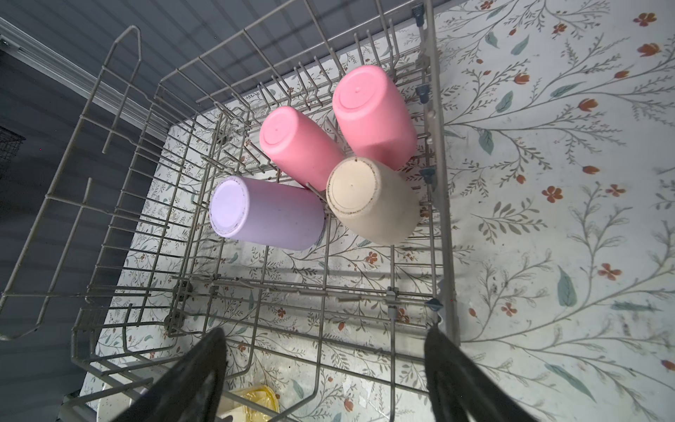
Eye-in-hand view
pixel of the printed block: not found
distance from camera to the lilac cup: 243 millimetres
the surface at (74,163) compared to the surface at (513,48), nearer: the surface at (513,48)
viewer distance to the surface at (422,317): 274 millimetres
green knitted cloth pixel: no green knitted cloth visible
